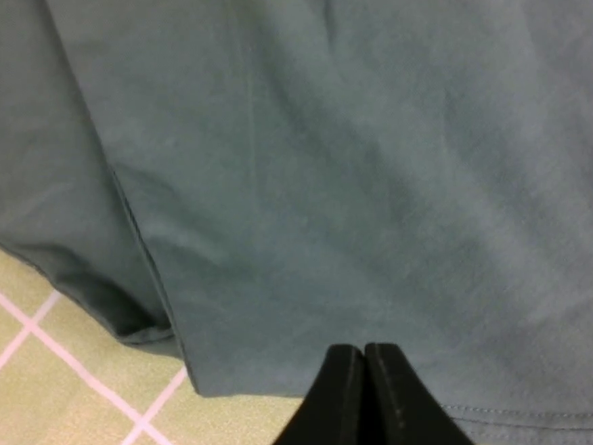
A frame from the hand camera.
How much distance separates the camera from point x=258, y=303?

It's roughly 190 mm from the lens.

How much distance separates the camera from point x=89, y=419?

It's roughly 194 mm from the lens.

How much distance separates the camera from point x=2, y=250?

It's roughly 202 mm from the lens.

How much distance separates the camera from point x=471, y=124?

It's roughly 190 mm from the lens.

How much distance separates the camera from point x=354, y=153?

It's roughly 194 mm from the lens.

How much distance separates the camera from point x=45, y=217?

It's roughly 202 mm from the lens.

